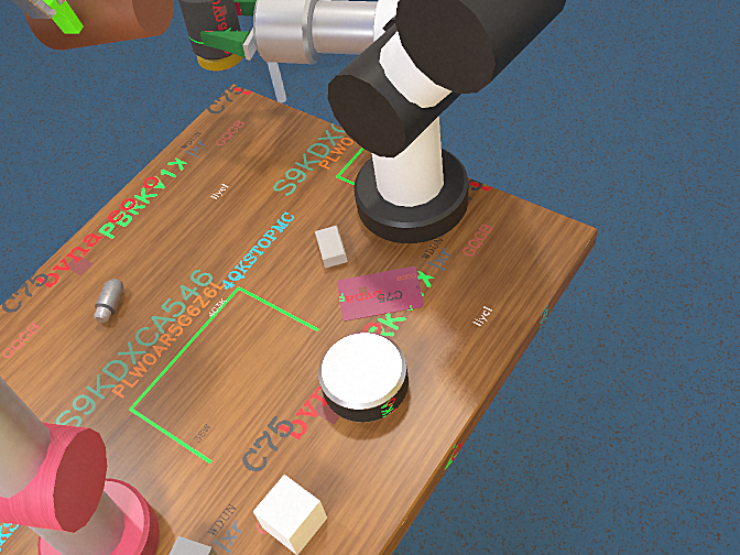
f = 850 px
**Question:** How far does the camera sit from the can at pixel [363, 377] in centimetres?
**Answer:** Roughly 80.5 centimetres.

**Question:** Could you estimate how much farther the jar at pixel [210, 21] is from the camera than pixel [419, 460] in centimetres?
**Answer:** Roughly 17.0 centimetres.

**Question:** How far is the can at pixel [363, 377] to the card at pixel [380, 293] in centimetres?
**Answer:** Roughly 12.6 centimetres.

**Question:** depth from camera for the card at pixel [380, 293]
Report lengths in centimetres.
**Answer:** Roughly 90.3 centimetres.

